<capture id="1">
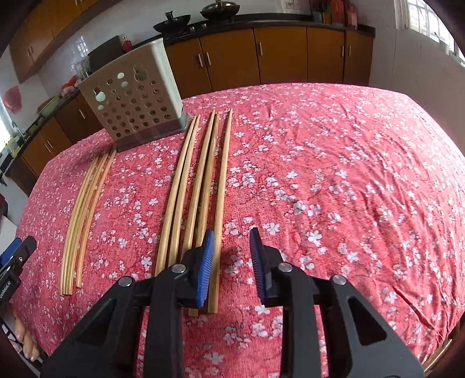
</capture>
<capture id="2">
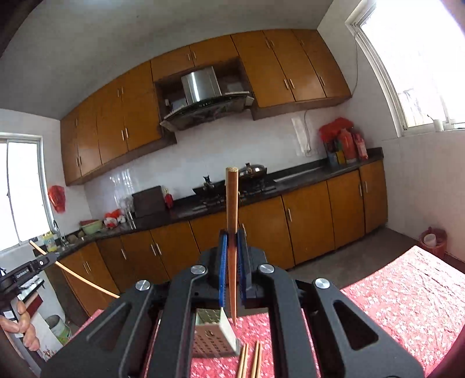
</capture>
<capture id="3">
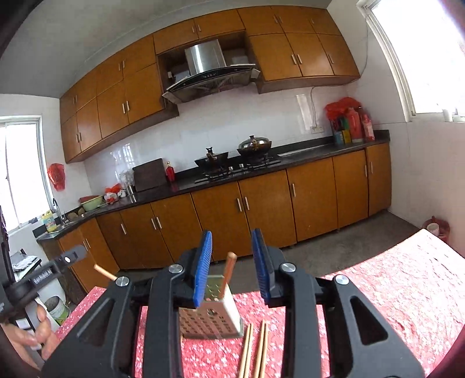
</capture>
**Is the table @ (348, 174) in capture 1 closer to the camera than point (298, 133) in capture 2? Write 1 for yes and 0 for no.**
1

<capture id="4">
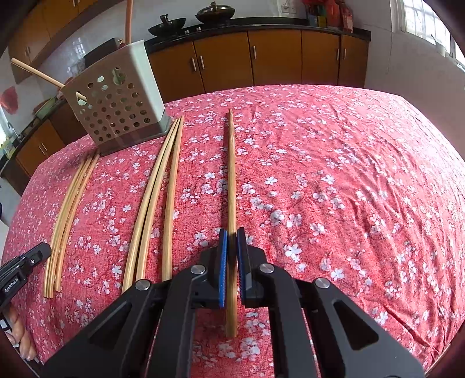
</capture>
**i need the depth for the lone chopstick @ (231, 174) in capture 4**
Approx. 16.6 cm.

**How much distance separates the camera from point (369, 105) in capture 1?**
Approx. 24.3 cm.

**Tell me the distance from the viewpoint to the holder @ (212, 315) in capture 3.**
Approx. 24.8 cm.

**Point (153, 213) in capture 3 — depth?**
Approx. 141.7 cm.

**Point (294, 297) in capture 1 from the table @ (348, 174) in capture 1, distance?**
Approx. 15.2 cm.

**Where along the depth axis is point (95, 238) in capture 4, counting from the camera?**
Approx. 14.3 cm.

